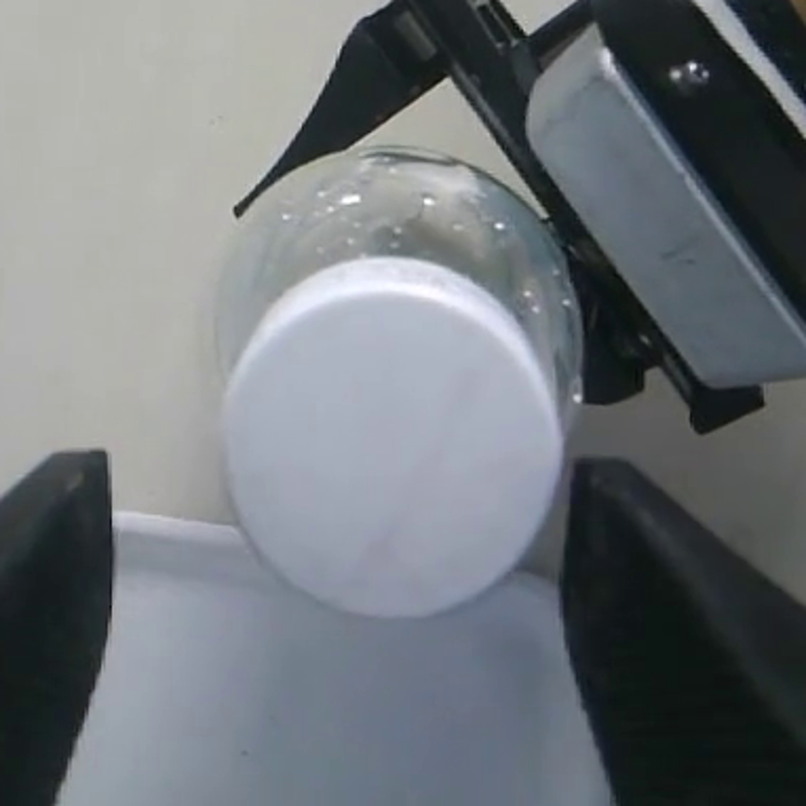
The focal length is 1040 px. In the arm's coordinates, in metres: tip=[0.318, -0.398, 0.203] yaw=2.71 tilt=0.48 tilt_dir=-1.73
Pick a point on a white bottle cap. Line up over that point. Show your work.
White bottle cap: at (389, 435)
Where the gripper would land: (357, 524)
Offset right in the image ≈ 0.004 m
Offset up in the image ≈ 0.011 m
Image right, in the arm's axes = (cos(yaw), sin(yaw)) = (cos(2.71), sin(2.71)) = (-0.908, 0.418)
Image up, in the arm's axes = (-sin(yaw), cos(yaw)) = (-0.418, -0.908)
Move = offset right × image right + offset up × image up = 0.004 × (-0.908, 0.418) + 0.011 × (-0.418, -0.908) = (-0.008, -0.008) m
New position = tip + move = (0.318, -0.398) + (-0.008, -0.008) = (0.310, -0.406) m
Distance to move = √((-0.008)² + (-0.008)²) = 0.011 m
Lined up already (within 0.02 m)? 0.011 < 0.02, so yes
